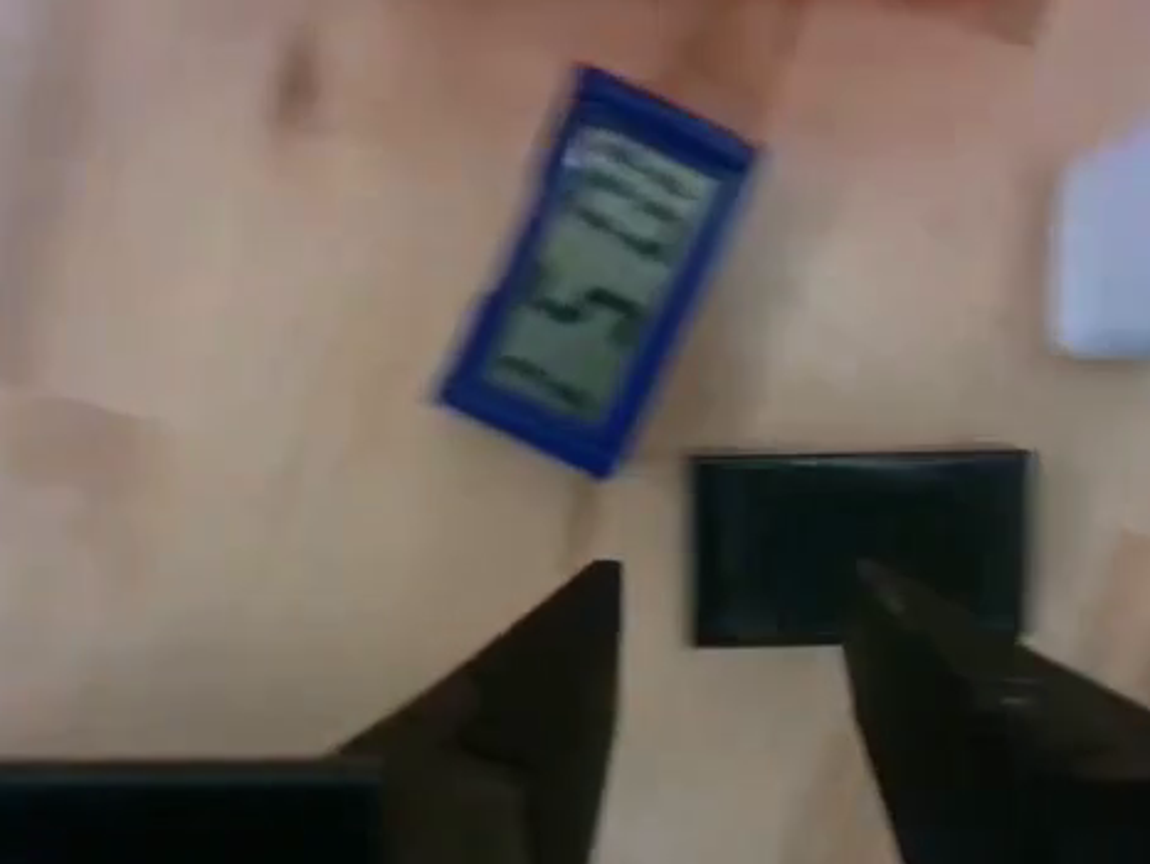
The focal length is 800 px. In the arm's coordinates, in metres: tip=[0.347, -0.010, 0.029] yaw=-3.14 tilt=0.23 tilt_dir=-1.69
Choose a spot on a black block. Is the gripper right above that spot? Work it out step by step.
Black block: at (860, 544)
Where the gripper would land: (720, 542)
Offset right in the image ≈ 0.025 m
Offset up in the image ≈ 0.000 m
Image right, in the arm's axes = (cos(yaw), sin(yaw)) = (cos(-3.14), sin(-3.14)) = (-1.000, -0.002)
Image up, in the arm's axes = (-sin(yaw), cos(yaw)) = (0.002, -1.000)
Move = offset right * image right + offset up * image up = 0.025 * (-1.000, -0.002) + 0.000 * (0.002, -1.000) = (-0.025, 0.000) m
New position = tip + move = (0.347, -0.010) + (-0.025, 0.000) = (0.322, -0.010) m
Distance to move = sqrt((-0.025)^2 + 0.000^2) = 0.025 m
Lined up (within 0.02 m)? 0.025 >= 0.02, so no
